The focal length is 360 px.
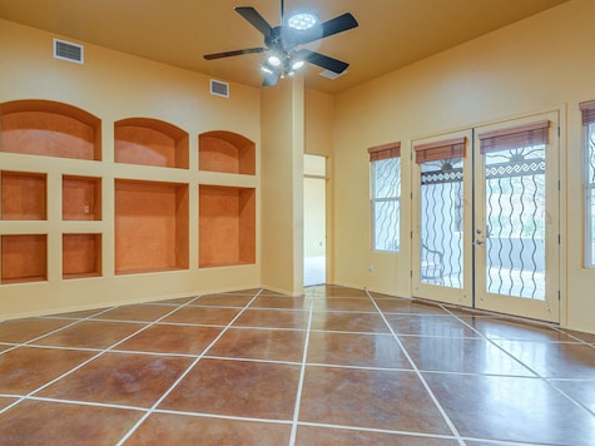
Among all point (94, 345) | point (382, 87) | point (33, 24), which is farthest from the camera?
point (382, 87)

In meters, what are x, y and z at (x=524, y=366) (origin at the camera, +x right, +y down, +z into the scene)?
(1.87, 1.19, 3.15)

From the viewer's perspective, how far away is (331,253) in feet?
22.6

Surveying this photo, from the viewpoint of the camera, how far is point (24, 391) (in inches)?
95.5

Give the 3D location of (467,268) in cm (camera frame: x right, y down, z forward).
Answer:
(231, 62, 509)

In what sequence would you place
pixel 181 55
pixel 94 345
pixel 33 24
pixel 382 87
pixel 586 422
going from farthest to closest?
pixel 382 87
pixel 181 55
pixel 33 24
pixel 94 345
pixel 586 422

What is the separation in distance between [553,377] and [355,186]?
4.12 meters

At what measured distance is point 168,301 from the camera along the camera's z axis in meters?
5.30

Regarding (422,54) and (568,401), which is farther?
(422,54)

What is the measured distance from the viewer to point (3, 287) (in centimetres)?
407

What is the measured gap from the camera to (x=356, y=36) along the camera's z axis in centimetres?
476

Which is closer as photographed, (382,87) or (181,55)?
(181,55)

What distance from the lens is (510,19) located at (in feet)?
14.8

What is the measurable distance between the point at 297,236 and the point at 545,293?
10.6 ft

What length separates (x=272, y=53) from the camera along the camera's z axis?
320 centimetres

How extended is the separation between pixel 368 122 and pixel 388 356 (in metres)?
4.21

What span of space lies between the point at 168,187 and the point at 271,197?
1762 mm

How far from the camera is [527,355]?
3.41 meters

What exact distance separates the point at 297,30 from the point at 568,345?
3.90m

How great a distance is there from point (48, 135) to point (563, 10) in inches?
262

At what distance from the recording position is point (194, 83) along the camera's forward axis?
18.6 feet

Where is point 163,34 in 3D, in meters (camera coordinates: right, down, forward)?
(-1.78, -2.50, 4.56)

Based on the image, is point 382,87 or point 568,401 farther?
point 382,87
